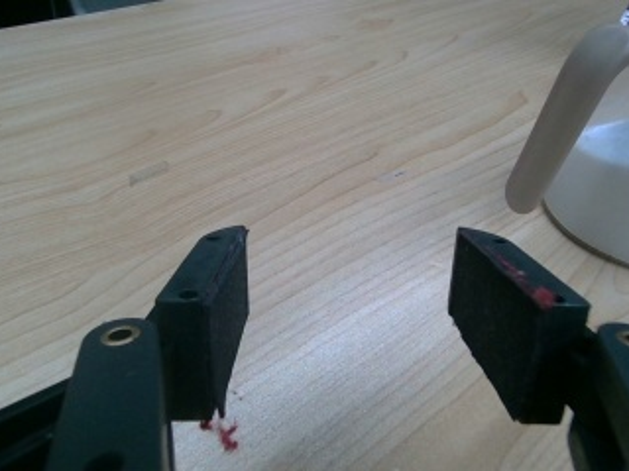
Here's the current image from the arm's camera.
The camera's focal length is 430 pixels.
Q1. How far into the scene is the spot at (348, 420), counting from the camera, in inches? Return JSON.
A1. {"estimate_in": 5.2}

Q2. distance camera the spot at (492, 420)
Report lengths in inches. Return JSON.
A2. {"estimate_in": 5.3}

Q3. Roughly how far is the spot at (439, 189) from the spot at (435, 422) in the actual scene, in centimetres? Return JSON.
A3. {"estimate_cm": 12.0}

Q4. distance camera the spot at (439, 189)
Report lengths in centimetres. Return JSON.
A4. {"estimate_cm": 21.7}

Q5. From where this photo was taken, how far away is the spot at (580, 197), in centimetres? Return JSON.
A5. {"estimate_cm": 18.2}

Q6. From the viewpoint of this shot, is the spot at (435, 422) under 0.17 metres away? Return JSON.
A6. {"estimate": true}

